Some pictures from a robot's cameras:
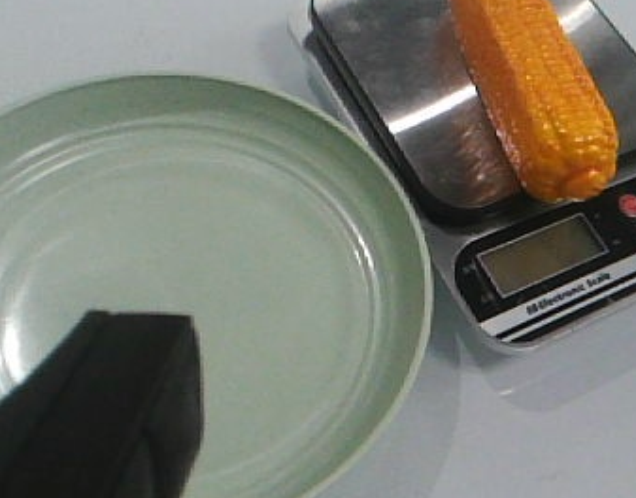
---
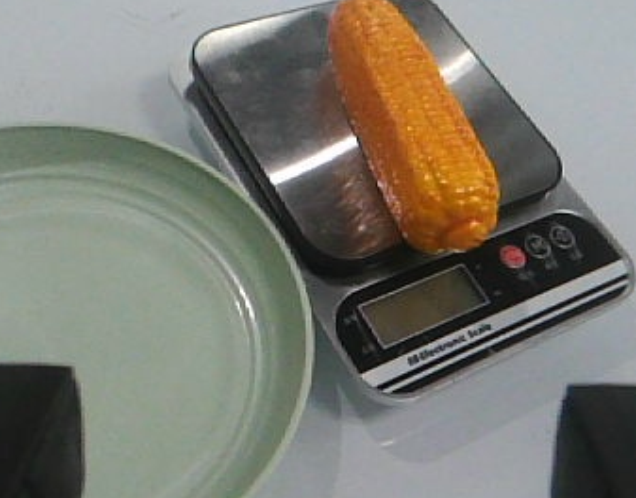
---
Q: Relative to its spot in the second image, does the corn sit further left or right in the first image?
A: right
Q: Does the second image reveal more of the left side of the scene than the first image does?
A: no
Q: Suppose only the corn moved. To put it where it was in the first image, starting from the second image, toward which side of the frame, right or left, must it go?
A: right
